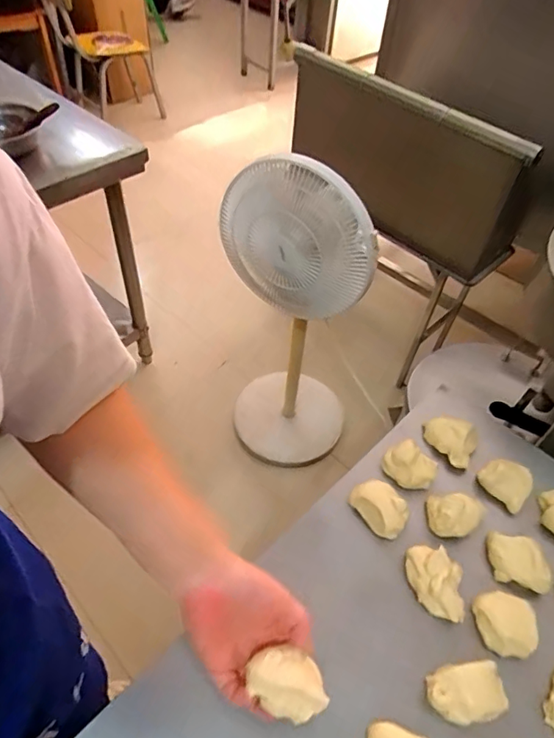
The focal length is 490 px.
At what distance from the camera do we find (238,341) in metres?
1.942

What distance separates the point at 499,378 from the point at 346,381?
2.039 feet

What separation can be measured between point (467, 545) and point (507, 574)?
2.08 inches

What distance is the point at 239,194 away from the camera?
995 mm

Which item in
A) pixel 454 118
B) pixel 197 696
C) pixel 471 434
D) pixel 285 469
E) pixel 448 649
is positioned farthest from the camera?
pixel 285 469

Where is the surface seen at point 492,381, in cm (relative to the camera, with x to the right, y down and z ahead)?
(49.8, 2.9, 113.5)

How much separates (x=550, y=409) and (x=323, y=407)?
2.570ft

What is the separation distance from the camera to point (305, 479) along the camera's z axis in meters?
1.540

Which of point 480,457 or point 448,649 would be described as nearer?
point 448,649

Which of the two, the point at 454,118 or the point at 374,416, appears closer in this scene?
the point at 454,118

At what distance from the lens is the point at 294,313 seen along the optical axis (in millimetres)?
1089

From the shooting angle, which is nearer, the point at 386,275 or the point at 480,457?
the point at 480,457

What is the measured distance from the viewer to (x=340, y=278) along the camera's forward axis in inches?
38.46

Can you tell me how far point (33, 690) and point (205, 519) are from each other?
23.3 cm

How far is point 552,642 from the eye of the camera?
547 mm

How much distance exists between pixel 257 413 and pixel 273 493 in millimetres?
269

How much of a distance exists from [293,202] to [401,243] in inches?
25.02

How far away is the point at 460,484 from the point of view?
0.650 metres

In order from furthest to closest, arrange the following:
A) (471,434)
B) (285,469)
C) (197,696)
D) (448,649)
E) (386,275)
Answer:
(386,275), (285,469), (471,434), (197,696), (448,649)

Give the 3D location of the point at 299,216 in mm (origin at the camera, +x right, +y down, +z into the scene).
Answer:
(44, -293, 944)

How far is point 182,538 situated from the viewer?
0.416m

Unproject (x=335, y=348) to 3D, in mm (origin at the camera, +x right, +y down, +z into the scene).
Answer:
(211, -73, 1754)

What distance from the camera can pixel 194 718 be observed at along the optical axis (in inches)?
22.57
